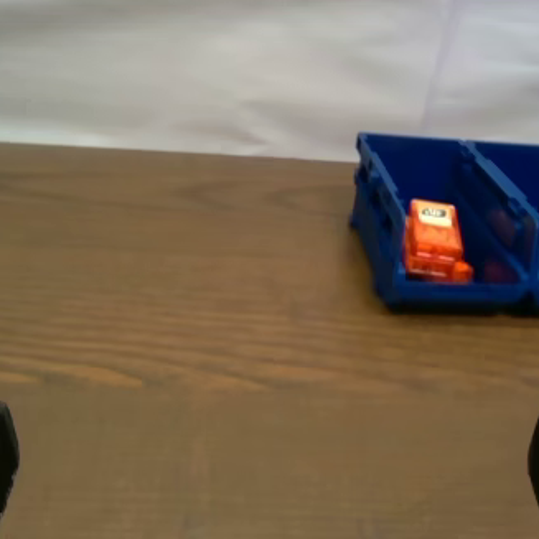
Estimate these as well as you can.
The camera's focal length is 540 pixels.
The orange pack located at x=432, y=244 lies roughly 13 in from the fingertips.
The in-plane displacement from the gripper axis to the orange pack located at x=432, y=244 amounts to 4 in to the right and 4 in down.
